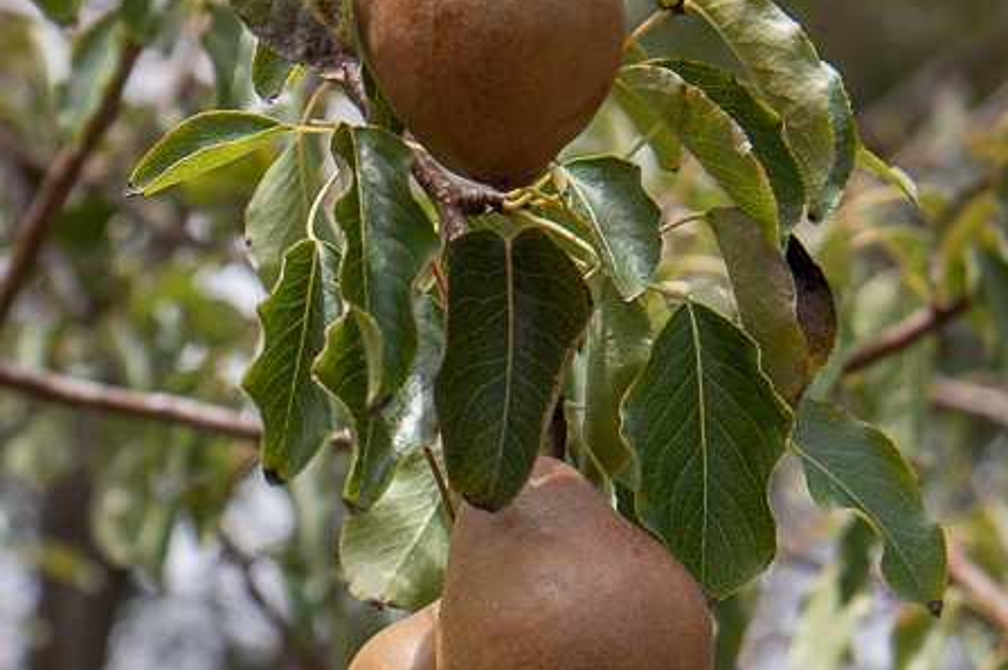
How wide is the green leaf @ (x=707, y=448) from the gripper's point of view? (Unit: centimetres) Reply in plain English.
Probably around 3.7 centimeters.
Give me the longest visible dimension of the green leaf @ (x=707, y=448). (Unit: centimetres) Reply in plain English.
My estimate is 7.3 centimeters.
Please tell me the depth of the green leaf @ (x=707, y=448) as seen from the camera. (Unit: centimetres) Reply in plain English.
The depth is 56.1 centimeters.
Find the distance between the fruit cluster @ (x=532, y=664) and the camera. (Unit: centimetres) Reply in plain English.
The fruit cluster @ (x=532, y=664) sits about 49.7 centimeters away.
